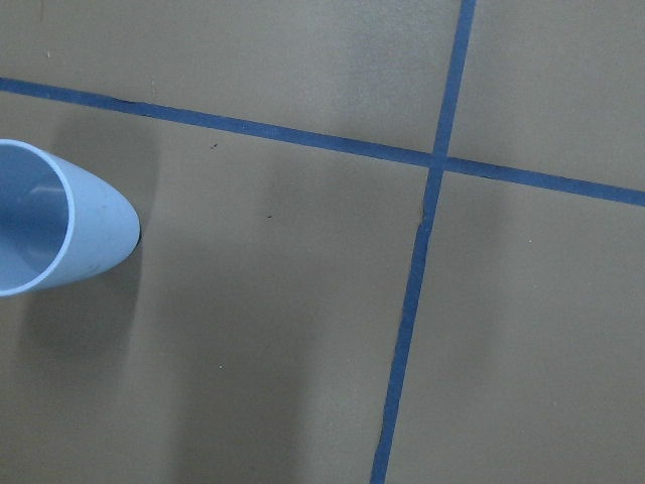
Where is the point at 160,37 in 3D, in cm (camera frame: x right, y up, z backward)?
(-11.9, 14.8, -34.1)

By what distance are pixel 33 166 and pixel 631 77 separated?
39.7 centimetres

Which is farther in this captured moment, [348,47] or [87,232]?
[348,47]

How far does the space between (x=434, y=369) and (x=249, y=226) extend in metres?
0.165

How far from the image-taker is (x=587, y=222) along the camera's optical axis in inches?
12.76

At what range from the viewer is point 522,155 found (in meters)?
0.327

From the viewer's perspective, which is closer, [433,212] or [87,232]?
[87,232]

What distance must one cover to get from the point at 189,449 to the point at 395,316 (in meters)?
0.174

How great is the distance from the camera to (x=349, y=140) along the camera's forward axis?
33.3 centimetres

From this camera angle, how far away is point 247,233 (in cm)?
33.4

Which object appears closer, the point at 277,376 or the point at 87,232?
the point at 87,232

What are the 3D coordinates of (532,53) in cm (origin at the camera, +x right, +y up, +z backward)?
(14.8, 13.2, -32.9)

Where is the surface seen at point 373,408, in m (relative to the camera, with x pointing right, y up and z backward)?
(0.035, -0.118, -0.327)

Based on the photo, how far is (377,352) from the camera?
328mm

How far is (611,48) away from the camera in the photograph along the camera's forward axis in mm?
327

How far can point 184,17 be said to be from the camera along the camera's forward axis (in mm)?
341

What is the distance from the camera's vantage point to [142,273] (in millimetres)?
337

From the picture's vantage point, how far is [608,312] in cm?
32.2

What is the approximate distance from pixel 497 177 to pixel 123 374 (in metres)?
0.301

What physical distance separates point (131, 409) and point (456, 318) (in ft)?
0.787

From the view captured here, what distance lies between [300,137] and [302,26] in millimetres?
81
